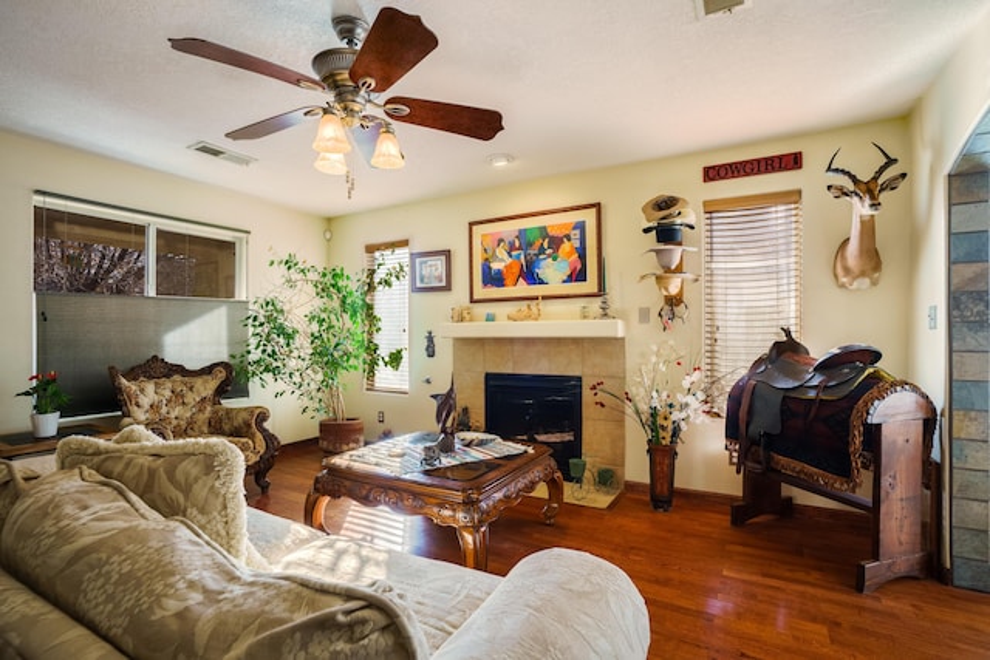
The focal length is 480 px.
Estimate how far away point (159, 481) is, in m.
0.961
